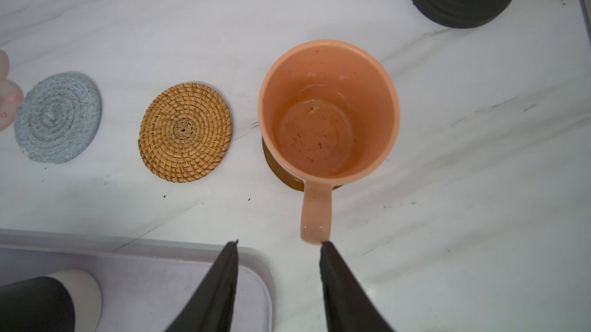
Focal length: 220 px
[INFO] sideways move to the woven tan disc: 10.6 cm to the left
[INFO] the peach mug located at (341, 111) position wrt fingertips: 6.1 cm to the right / 0.8 cm up / 14.4 cm forward
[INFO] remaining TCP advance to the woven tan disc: 16.5 cm
